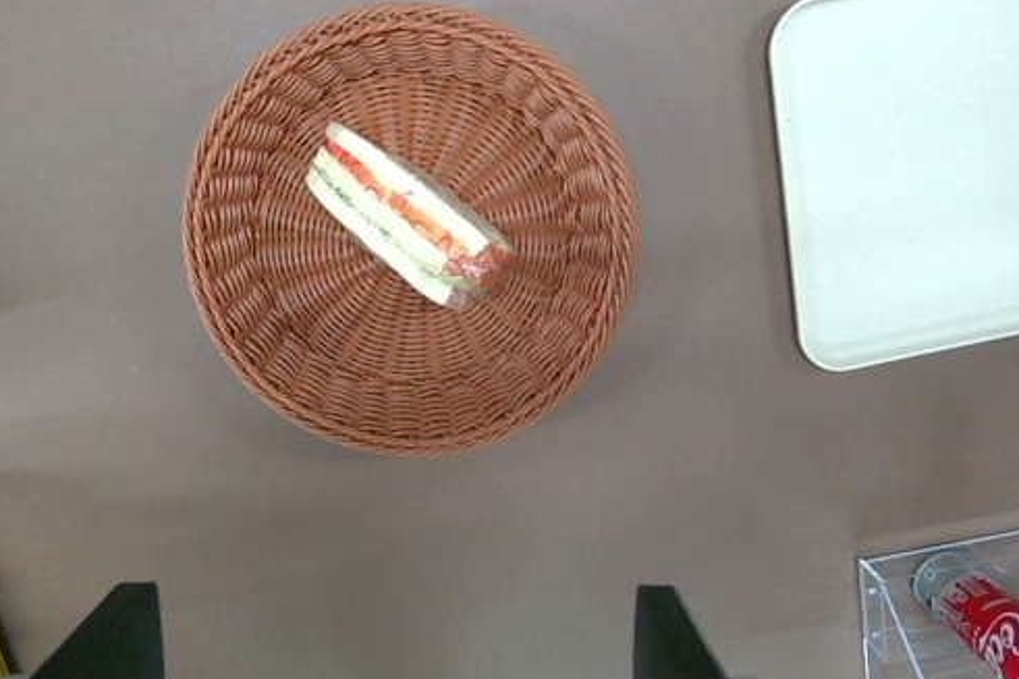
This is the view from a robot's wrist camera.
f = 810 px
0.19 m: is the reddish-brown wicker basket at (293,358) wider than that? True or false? true
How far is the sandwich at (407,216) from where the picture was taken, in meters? Close to 0.470 m.
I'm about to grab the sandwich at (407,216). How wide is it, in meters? Around 0.055 m, I'd say.
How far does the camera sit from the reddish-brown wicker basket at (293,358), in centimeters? Estimated at 56.9 cm.
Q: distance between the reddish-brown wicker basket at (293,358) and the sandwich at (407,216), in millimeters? About 157 mm apart.
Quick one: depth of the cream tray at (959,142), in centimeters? 56.1 cm or so.
